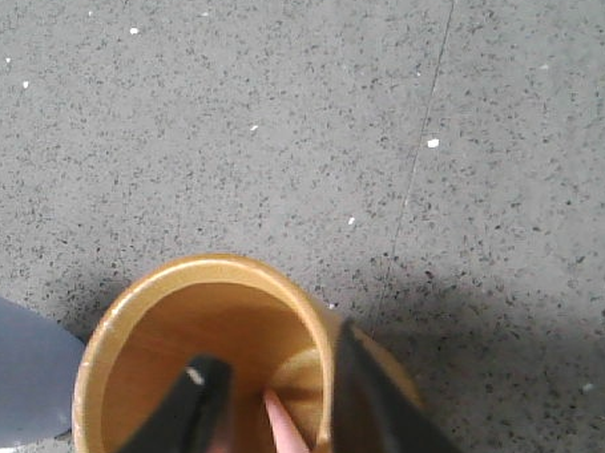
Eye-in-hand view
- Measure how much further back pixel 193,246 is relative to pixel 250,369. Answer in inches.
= 3.0
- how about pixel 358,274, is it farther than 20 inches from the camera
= no
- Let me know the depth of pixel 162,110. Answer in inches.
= 15.6
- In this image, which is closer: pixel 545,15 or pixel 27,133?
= pixel 545,15
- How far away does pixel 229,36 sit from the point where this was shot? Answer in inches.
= 15.7
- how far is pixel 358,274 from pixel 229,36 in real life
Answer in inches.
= 7.0
